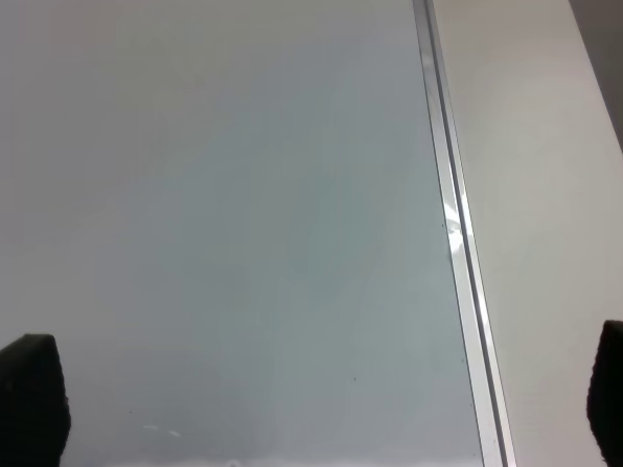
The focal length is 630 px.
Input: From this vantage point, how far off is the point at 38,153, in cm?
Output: 45.7
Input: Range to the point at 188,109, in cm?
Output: 49.2
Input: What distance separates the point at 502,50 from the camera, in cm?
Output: 55.4
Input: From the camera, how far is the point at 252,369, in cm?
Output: 36.8
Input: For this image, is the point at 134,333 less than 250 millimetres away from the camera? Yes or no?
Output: No.
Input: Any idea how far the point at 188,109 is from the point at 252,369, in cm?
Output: 22.2
